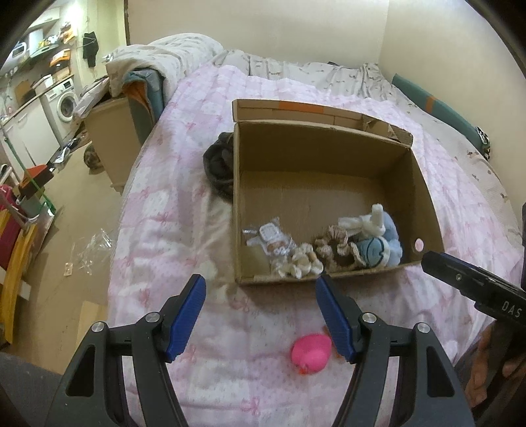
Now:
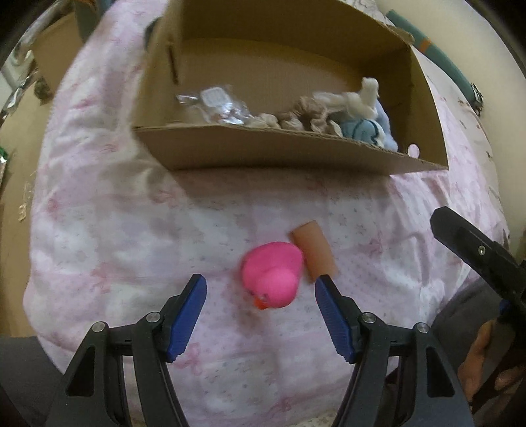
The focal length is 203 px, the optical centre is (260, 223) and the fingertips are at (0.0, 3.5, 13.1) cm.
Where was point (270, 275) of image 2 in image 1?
[309, 354]
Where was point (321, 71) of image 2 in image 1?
[344, 191]
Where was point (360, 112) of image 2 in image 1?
[371, 232]
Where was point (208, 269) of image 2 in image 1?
[269, 351]
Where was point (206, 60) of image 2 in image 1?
[258, 194]
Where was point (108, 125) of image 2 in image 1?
[186, 242]
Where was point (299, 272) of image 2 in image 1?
[329, 351]
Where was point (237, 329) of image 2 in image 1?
[286, 388]
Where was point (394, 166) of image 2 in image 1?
[402, 266]
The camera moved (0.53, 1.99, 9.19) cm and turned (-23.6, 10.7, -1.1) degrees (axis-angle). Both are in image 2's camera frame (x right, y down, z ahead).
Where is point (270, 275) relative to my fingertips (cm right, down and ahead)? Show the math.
Same point in image 1: (309, 354)
Lens distortion: too large to triangulate
Depth by eye ≈ 12.4 cm
Right of the camera = (x − centre x) × depth / focal length = (270 − 260) × 12.4 / 203 = 0.6 cm
Down from the camera = (y − centre y) × depth / focal length = (275 − 223) × 12.4 / 203 = 3.2 cm
From the fingertips = (right, down, depth) − fingertips = (0.6, 3.2, 12.4) − (0.0, 3.5, 13.1) = (0.6, -0.3, -0.7) cm
Would closing now pinch that exact spot? yes
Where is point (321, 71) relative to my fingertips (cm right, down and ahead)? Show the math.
Same point in image 1: (344, 191)
Lens distortion: too large to triangulate
Depth by eye ≈ 20.4 cm
Right of the camera ≈ 8.0 cm
Down from the camera ≈ -20.2 cm
From the fingertips = (right, down, depth) − fingertips = (8.0, -20.2, 20.4) − (0.0, 3.5, 13.1) = (8.0, -23.7, 7.3) cm
Would closing now pinch that exact spot? no
